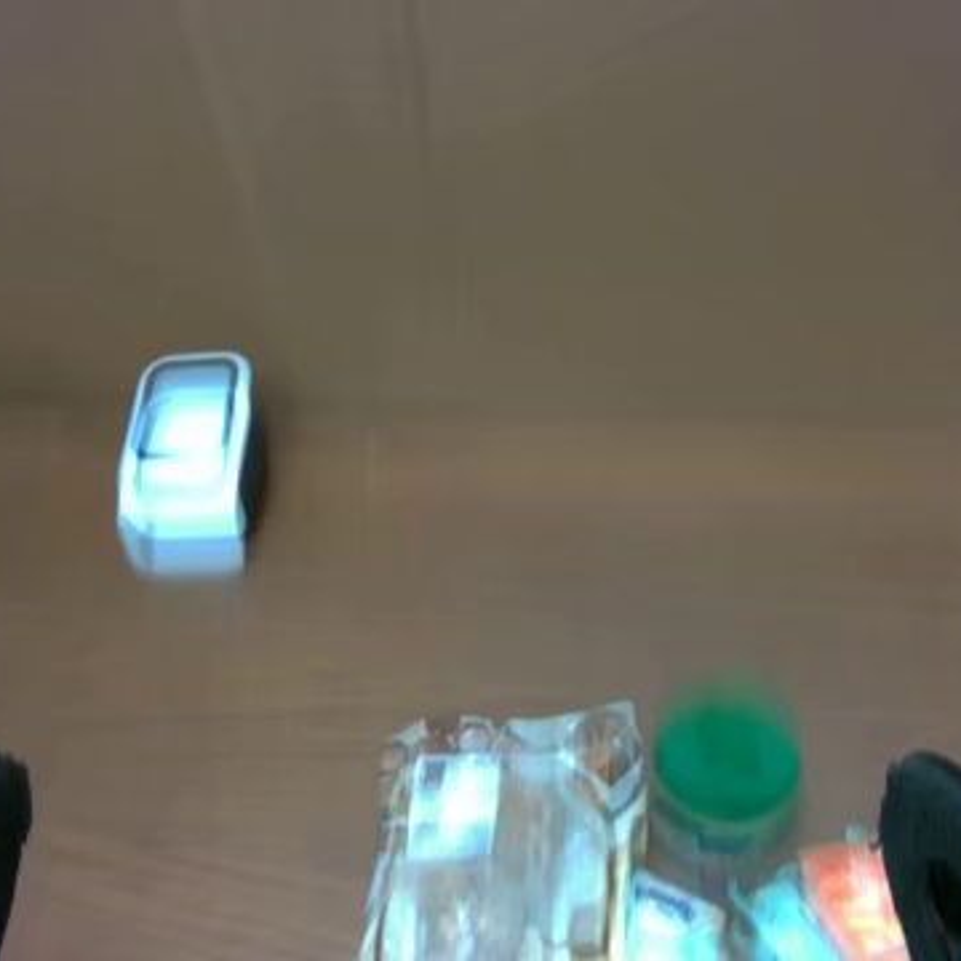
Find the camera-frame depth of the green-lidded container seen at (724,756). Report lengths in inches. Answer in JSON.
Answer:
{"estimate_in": 15.3}
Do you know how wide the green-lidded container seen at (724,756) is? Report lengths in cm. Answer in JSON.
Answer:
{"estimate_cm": 6.3}
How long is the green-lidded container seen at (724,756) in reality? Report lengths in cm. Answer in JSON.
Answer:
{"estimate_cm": 9.6}
